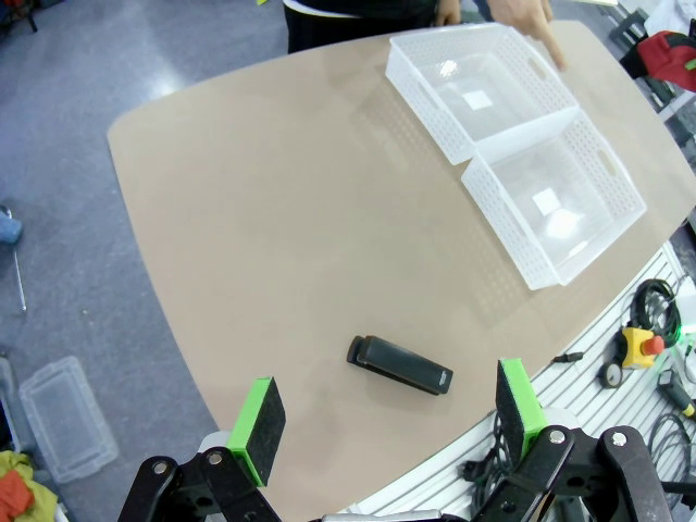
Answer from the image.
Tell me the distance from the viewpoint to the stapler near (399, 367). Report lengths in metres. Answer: roughly 0.411 m
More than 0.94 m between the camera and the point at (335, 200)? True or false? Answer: false
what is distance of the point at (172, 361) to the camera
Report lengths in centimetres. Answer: roughly 125.6 cm
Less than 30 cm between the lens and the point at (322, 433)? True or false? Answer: false
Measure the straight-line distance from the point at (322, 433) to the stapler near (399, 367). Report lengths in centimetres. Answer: roughly 11.6 cm
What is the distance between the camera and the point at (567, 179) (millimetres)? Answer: roughly 604 mm
